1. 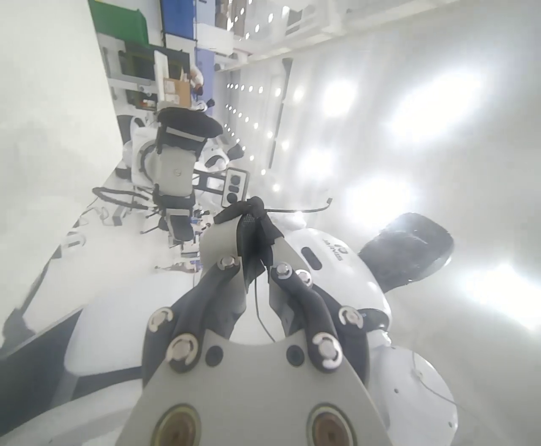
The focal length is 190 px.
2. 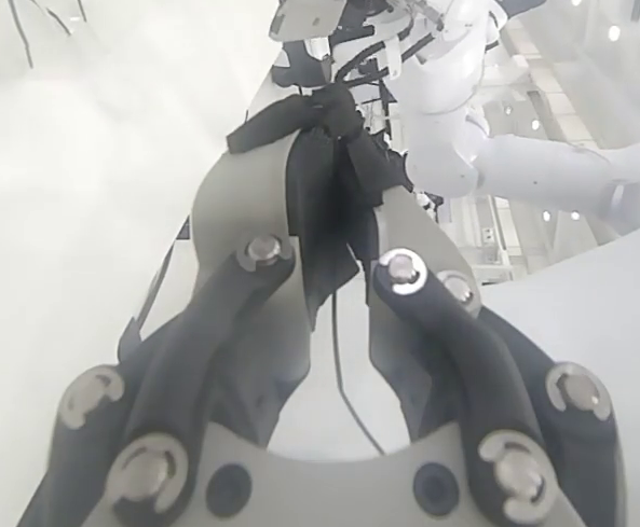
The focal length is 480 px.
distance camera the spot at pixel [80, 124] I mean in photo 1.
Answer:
It's about 0.38 meters away.
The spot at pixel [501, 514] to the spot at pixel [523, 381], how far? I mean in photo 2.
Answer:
My estimate is 0.02 meters.
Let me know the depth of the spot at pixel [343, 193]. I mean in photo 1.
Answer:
That's 3.07 meters.
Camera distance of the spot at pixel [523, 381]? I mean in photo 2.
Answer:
Roughly 0.08 meters from the viewpoint.
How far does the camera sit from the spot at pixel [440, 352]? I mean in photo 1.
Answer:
That's 2.20 meters.
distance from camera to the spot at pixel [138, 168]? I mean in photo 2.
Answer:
Looks like 0.41 meters.
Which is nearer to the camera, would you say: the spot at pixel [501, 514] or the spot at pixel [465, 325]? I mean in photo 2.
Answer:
The spot at pixel [501, 514] is in front.
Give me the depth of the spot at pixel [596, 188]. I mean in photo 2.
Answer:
Around 0.54 meters.
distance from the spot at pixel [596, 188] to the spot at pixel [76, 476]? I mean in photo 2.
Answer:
Straight line: 0.59 meters.
